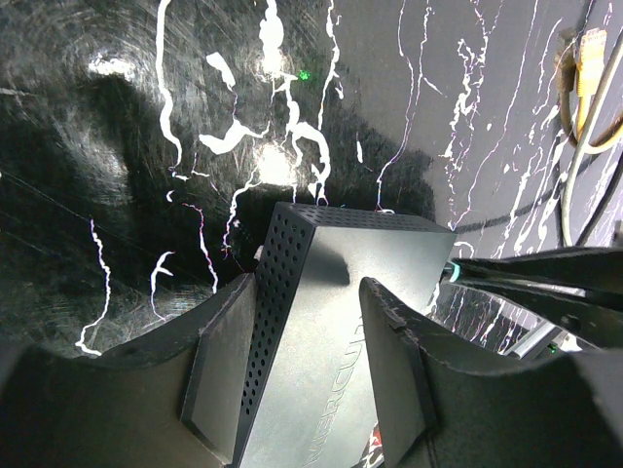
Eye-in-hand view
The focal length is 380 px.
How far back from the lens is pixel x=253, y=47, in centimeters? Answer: Roughly 11.5 centimeters.
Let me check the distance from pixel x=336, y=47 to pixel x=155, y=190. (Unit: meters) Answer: Somewhere around 0.079 meters.
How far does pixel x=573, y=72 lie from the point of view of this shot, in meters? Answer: Looks like 0.255 meters.
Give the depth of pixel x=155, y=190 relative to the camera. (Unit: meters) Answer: Roughly 0.114 meters from the viewpoint.
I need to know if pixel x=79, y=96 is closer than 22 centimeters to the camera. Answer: yes
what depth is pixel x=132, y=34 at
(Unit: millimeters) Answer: Looks like 94 millimeters.
